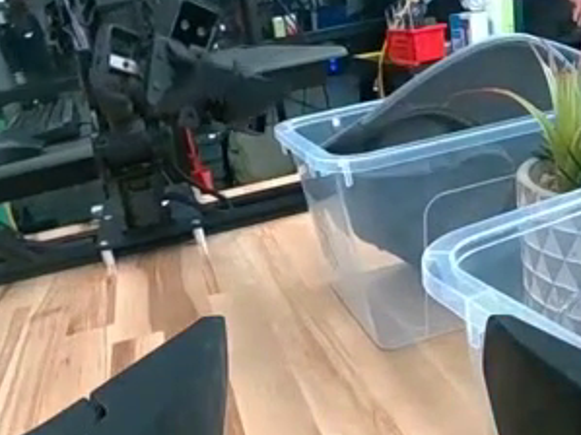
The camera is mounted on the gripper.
How far away does the spot at pixel [397, 329] sit from the point where this was shot, in meters? Format: JSON
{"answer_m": 0.452}
How far off is the spot at pixel [247, 16] from whoever took this picture, in meters? Format: JSON
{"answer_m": 1.731}
Estimate the camera's range to the spot at pixel [375, 290]. In meters, please. Format: JSON
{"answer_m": 0.439}
The spot at pixel [280, 379] — depth, in meters? Format: JSON
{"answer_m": 0.443}
What's the length of the vector from the spot at pixel [397, 329] to the spot at pixel [247, 16], in meters? Format: JSON
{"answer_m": 1.438}
I need to know: is the spot at pixel [490, 6] nearer the camera than the spot at pixel [531, 218] is? Format: JSON
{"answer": false}
Is the spot at pixel [230, 284] less than 0.3 m from the camera? Format: JSON
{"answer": false}
